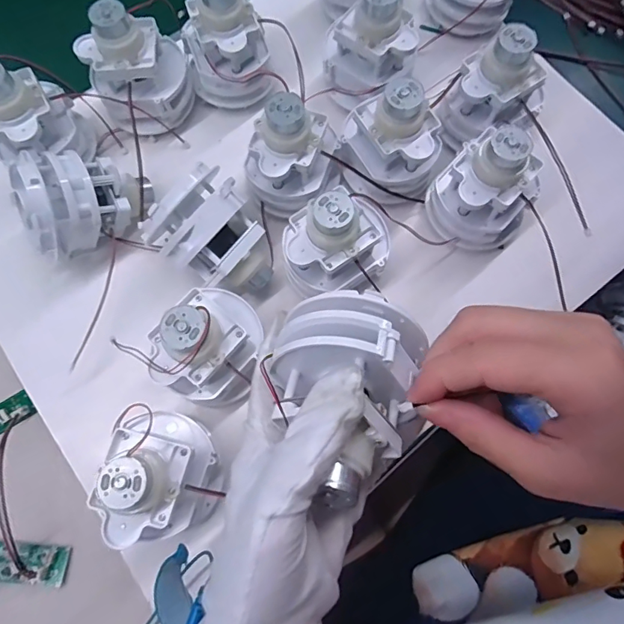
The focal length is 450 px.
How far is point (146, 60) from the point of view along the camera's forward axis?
12.39 inches

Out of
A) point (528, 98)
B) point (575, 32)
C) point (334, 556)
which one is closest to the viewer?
point (334, 556)

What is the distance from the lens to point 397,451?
0.625 feet

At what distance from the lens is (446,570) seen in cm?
33.4

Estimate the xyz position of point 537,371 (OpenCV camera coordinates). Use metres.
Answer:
(0.077, 0.020, 0.153)

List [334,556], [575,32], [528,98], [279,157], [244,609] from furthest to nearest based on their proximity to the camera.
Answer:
[575,32], [528,98], [279,157], [334,556], [244,609]

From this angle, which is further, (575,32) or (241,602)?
(575,32)

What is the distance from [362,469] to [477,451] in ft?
0.150

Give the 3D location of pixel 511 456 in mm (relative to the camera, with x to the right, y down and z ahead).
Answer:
(76, 55, 172)

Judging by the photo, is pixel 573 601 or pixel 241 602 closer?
pixel 241 602

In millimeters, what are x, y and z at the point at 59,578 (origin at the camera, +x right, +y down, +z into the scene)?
(-155, 164, 277)

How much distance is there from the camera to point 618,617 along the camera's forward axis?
21.3cm

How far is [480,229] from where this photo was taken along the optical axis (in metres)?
0.304

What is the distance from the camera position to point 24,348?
31.8cm

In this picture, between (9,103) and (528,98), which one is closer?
(9,103)

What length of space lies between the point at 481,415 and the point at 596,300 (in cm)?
57.3

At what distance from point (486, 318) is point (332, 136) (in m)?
0.200

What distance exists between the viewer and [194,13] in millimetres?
319

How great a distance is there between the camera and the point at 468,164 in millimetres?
289

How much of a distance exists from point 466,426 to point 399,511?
0.340 metres

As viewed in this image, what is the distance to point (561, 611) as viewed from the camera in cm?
23.0

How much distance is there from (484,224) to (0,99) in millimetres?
326

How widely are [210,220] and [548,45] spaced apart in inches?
13.05
